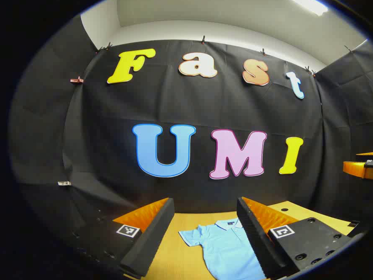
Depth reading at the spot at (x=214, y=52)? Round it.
Maybe 72 cm.
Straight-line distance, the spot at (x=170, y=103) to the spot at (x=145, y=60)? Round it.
It's about 42 cm.
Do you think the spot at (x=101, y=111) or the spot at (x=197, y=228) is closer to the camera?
The spot at (x=197, y=228) is closer.
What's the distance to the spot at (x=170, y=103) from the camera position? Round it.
71 cm from the camera.
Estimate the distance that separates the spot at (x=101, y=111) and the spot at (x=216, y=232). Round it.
Roughly 104 cm in a straight line.
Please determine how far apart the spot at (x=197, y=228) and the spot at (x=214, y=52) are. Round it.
Roughly 125 cm.
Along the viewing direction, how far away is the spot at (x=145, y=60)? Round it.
Around 72 cm.
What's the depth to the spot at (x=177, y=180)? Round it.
Roughly 74 cm from the viewpoint.
